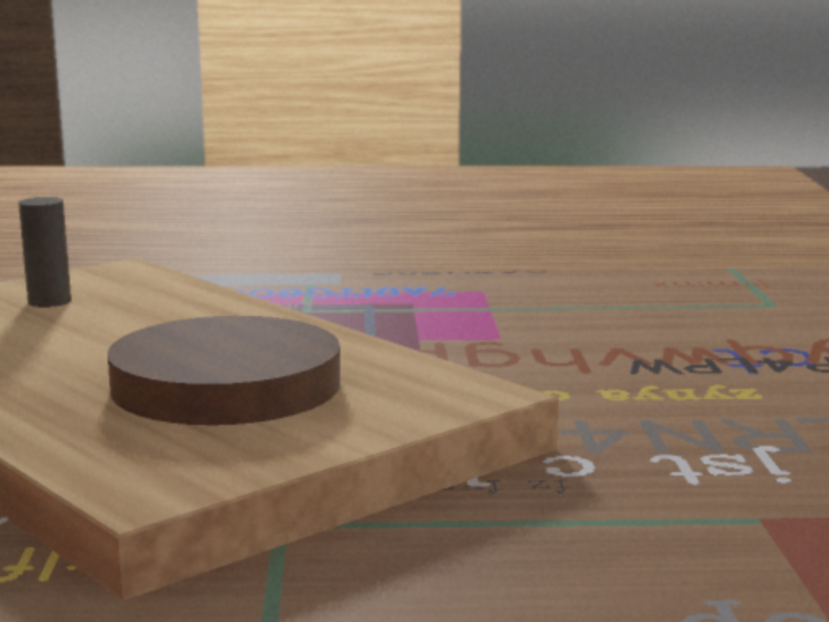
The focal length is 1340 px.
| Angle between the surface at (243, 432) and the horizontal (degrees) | 1 |
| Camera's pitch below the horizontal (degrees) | 16 |
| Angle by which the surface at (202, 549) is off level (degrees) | 90 |
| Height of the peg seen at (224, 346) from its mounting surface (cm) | 0.8 |
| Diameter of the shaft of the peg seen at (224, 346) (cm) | 4.7 |
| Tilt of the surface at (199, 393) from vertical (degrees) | 0 |
